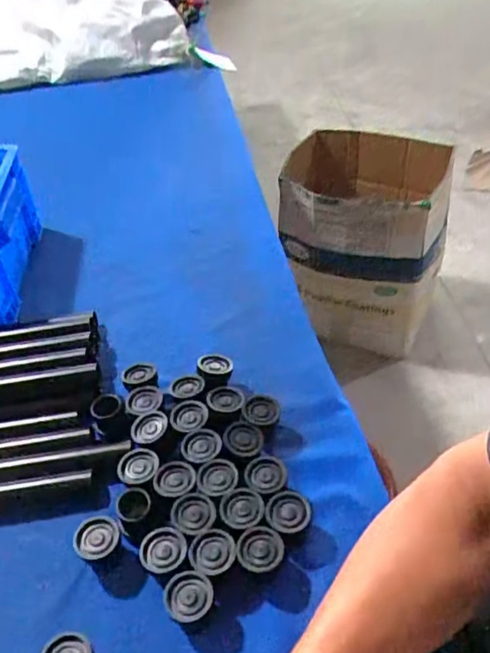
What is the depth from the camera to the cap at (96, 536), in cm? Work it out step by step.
Edges: (72, 538), (120, 538)
True size across the line of sight ≈ 3.9 cm
Size in pixels = 120 - 72 = 48 px
Focal length ≈ 550 px
Depth = focal length × true size / size in pixels = 550 × 3.9 / 48 = 44.7 cm
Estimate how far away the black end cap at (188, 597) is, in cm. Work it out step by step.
Edges: (187, 570), (187, 624)
True size across the line of sight ≈ 4.0 cm
Size in pixels = 624 - 570 = 54 px
Depth = focal length × true size / size in pixels = 550 × 4.0 / 54 = 40.7 cm
